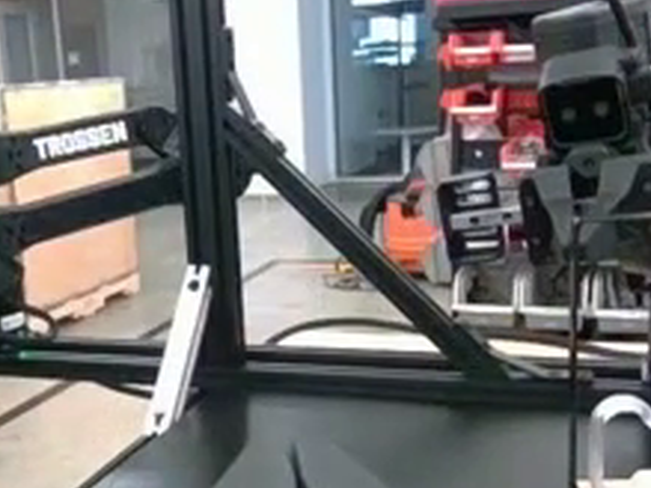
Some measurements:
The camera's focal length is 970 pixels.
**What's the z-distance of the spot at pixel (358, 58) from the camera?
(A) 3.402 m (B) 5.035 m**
B

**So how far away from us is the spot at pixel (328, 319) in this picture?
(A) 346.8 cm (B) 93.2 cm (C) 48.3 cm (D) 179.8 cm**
B

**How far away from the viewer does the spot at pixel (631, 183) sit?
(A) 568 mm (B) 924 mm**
A

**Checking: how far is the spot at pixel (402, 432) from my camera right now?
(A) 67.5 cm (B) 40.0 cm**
A

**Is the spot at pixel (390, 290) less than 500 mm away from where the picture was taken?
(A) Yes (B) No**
B

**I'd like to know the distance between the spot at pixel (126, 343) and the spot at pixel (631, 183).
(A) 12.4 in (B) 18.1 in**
B

